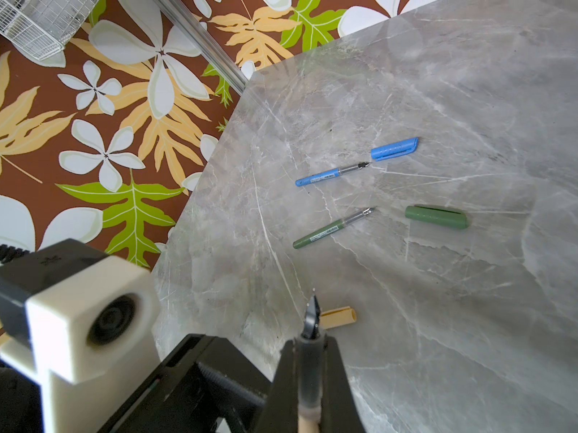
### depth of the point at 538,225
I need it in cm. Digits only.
19.4

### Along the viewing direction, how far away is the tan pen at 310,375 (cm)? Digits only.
8.8

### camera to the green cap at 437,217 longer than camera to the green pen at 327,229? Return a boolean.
false

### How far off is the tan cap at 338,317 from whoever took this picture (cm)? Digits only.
26.3

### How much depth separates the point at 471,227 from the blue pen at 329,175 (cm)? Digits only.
13.4

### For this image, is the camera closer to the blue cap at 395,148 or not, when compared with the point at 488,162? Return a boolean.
false

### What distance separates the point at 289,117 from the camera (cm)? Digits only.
50.0

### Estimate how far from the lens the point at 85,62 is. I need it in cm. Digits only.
52.0

